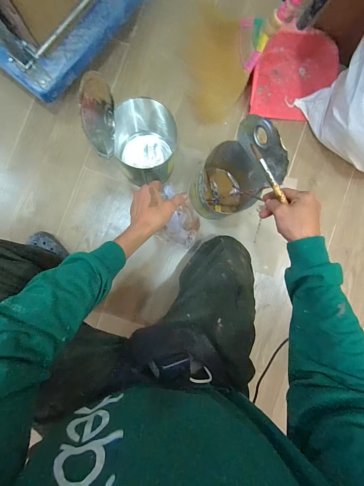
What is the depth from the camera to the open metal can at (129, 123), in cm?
63.2
